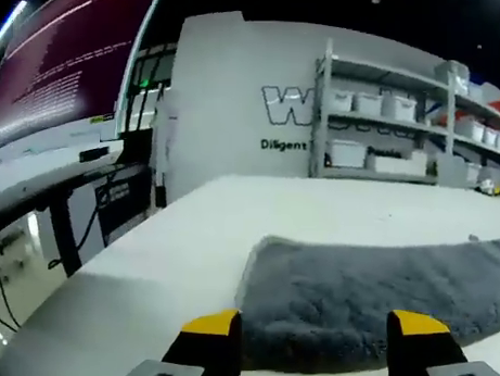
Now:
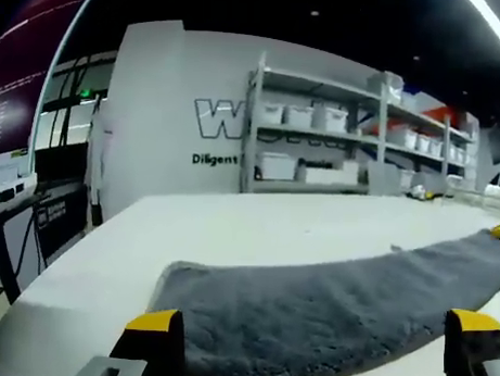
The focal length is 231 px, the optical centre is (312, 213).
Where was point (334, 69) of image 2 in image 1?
[400, 57]
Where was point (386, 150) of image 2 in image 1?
[454, 142]
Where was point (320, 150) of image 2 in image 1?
[389, 139]
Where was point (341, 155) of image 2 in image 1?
[409, 145]
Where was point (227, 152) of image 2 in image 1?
[296, 138]
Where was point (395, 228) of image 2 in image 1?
[468, 220]
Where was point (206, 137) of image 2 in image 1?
[275, 123]
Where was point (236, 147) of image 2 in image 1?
[306, 133]
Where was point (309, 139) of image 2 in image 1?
[378, 128]
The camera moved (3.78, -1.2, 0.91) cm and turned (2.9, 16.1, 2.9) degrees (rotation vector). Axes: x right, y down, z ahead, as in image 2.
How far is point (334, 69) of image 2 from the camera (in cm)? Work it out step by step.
Match in image 1: (400, 57)
Lens distortion: too large to triangulate
Depth ≈ 274.9 cm
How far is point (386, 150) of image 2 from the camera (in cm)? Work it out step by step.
Match in image 1: (454, 142)
Lens distortion: too large to triangulate
Depth ≈ 342.7 cm
